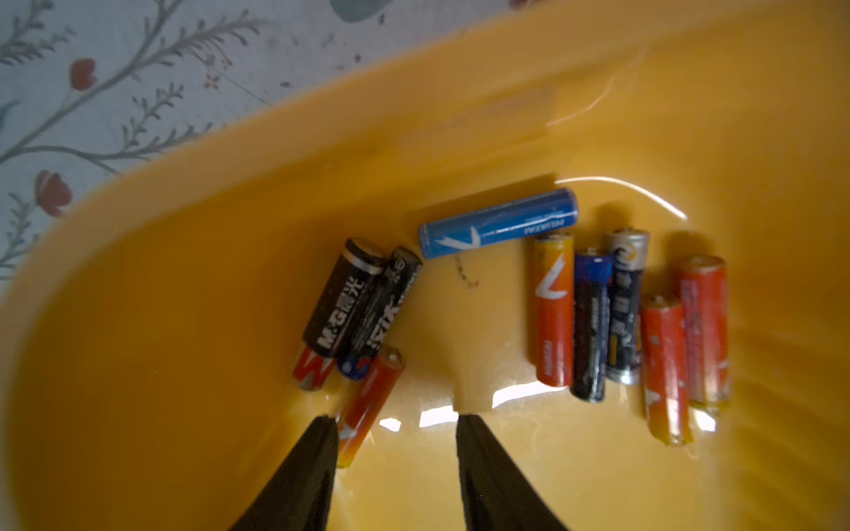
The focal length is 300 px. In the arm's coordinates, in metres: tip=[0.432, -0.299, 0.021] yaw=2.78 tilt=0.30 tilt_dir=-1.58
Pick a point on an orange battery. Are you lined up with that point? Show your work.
Orange battery: pixel (367, 401)
Going straight down, the gripper lands at: (407, 413)
Error right in the image ≈ -0.012 m
Error up in the image ≈ 0.009 m
Image right, in the arm's axes = (cos(yaw), sin(yaw)) = (cos(2.78), sin(2.78)) = (-0.935, 0.354)
Image up, in the arm's axes = (-sin(yaw), cos(yaw)) = (-0.354, -0.935)
Move = error right × image right + error up × image up = -0.012 × (-0.935, 0.354) + 0.009 × (-0.354, -0.935) = (0.008, -0.013) m
Goal = tip + move = (0.432, -0.299) + (0.008, -0.013) = (0.440, -0.312) m
Length of the move = √(0.008² + (-0.013)²) = 0.015 m
Lined up (within 0.02 m)? 0.015 < 0.02, so yes
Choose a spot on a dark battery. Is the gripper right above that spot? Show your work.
Dark battery: pixel (594, 264)
Going straight down, the gripper lands at: (407, 413)
Error right in the image ≈ 0.052 m
Error up in the image ≈ 0.051 m
Image right, in the arm's axes = (cos(yaw), sin(yaw)) = (cos(2.78), sin(2.78)) = (-0.935, 0.354)
Image up, in the arm's axes = (-sin(yaw), cos(yaw)) = (-0.354, -0.935)
Move = error right × image right + error up × image up = 0.052 × (-0.935, 0.354) + 0.051 × (-0.354, -0.935) = (-0.067, -0.029) m
Goal = tip + move = (0.432, -0.299) + (-0.067, -0.029) = (0.365, -0.328) m
Length of the move = √((-0.067)² + (-0.029)²) = 0.073 m
Lined up (within 0.02 m)? 0.073 ≥ 0.02, so no
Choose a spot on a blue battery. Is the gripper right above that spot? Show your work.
Blue battery: pixel (544, 213)
Going straight down, the gripper lands at: (407, 413)
Error right in the image ≈ 0.038 m
Error up in the image ≈ 0.064 m
Image right, in the arm's axes = (cos(yaw), sin(yaw)) = (cos(2.78), sin(2.78)) = (-0.935, 0.354)
Image up, in the arm's axes = (-sin(yaw), cos(yaw)) = (-0.354, -0.935)
Move = error right × image right + error up × image up = 0.038 × (-0.935, 0.354) + 0.064 × (-0.354, -0.935) = (-0.058, -0.046) m
Goal = tip + move = (0.432, -0.299) + (-0.058, -0.046) = (0.374, -0.345) m
Length of the move = √((-0.058)² + (-0.046)²) = 0.074 m
Lined up (within 0.02 m)? 0.074 ≥ 0.02, so no
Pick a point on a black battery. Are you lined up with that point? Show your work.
Black battery: pixel (349, 286)
Going straight down, the gripper lands at: (407, 413)
Error right in the image ≈ -0.017 m
Error up in the image ≈ 0.044 m
Image right, in the arm's axes = (cos(yaw), sin(yaw)) = (cos(2.78), sin(2.78)) = (-0.935, 0.354)
Image up, in the arm's axes = (-sin(yaw), cos(yaw)) = (-0.354, -0.935)
Move = error right × image right + error up × image up = -0.017 × (-0.935, 0.354) + 0.044 × (-0.354, -0.935) = (0.000, -0.047) m
Goal = tip + move = (0.432, -0.299) + (0.000, -0.047) = (0.432, -0.346) m
Length of the move = √(0.000² + (-0.047)²) = 0.047 m
Lined up (within 0.02 m)? 0.047 ≥ 0.02, so no
